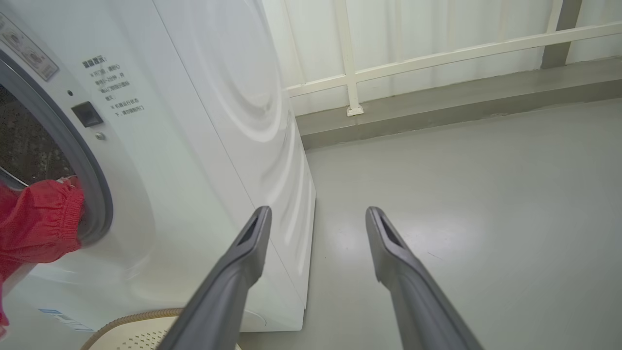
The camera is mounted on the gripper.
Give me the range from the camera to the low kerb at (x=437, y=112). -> 37.4 inches.
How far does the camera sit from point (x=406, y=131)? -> 39.9 inches.
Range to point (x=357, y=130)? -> 40.9 inches.
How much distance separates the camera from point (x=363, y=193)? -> 30.5 inches.
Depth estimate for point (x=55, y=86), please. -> 8.3 inches.
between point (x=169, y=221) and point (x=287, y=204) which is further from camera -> Point (x=287, y=204).
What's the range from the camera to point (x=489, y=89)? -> 38.3 inches.
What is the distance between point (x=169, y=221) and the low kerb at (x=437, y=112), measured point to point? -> 40.2 inches.
